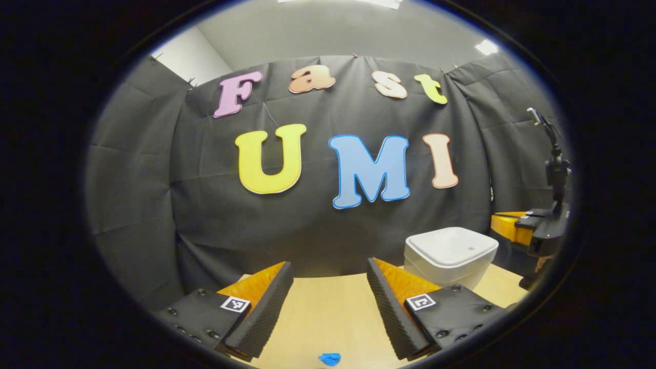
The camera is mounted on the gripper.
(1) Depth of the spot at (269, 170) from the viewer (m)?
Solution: I'd estimate 0.640 m.
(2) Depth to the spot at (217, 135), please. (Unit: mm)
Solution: Roughly 634 mm from the viewpoint.
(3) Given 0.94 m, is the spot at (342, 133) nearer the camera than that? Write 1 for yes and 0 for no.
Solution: 1
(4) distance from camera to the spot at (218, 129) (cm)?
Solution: About 63.5 cm.
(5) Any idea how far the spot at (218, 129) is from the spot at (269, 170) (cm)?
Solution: Roughly 39.9 cm.
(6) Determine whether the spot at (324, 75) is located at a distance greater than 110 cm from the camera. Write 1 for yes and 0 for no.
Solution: 0
